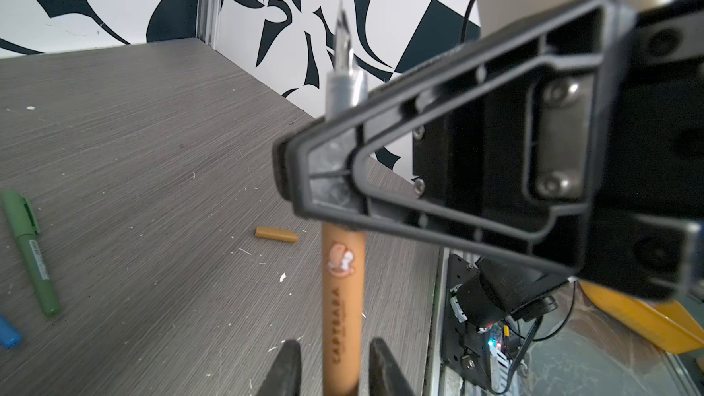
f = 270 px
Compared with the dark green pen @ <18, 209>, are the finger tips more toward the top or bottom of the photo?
The finger tips are nearer the bottom of the photo than the dark green pen @ <18, 209>.

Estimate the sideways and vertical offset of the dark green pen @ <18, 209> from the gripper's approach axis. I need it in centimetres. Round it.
Go 30 centimetres left and 3 centimetres down.

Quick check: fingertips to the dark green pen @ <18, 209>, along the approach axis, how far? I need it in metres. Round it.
I'd say 0.17 metres.

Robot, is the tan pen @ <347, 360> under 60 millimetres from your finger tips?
yes

